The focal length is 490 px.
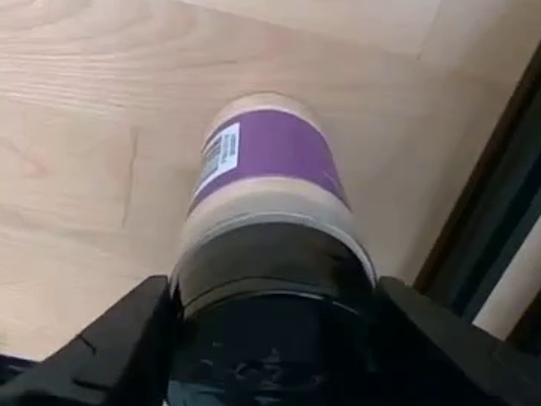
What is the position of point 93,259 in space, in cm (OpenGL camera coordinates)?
(-7.9, -2.5, -21.1)

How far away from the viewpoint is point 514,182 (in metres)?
0.176

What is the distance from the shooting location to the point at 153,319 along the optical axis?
8.0 cm

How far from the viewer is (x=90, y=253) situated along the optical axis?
0.687 ft

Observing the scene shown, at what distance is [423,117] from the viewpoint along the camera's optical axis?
0.593 feet

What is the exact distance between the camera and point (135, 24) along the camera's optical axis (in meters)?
0.163

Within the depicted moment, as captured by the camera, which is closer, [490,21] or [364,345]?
[364,345]

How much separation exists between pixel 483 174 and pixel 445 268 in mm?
41

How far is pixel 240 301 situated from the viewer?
0.081 metres

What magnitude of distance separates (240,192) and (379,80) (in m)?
0.089

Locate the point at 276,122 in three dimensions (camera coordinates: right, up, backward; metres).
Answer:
(0.001, 0.024, -0.146)

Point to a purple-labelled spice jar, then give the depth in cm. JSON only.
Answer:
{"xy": [267, 179], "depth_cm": 11.2}

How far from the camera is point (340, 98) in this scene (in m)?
0.177

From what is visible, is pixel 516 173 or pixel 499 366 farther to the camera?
pixel 516 173

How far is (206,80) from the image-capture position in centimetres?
17.3

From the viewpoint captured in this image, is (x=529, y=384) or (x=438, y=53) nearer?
(x=529, y=384)

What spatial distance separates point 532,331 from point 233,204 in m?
0.173
